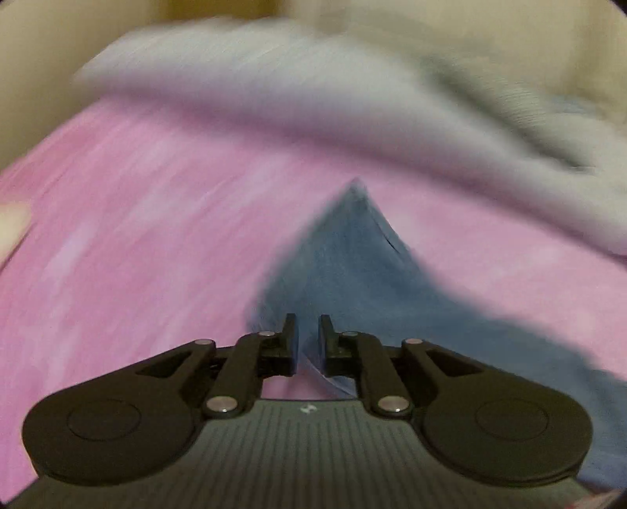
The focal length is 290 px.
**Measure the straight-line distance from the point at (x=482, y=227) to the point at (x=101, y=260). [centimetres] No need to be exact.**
Approximately 44 centimetres.

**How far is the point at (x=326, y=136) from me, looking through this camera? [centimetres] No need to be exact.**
Approximately 37 centimetres.

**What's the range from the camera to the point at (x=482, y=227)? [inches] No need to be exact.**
Approximately 13 inches.

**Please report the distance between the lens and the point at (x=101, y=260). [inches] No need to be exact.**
Approximately 8 inches.

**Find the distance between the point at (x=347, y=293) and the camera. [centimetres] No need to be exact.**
Approximately 23 centimetres.

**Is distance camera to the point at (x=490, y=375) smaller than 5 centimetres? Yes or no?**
No.

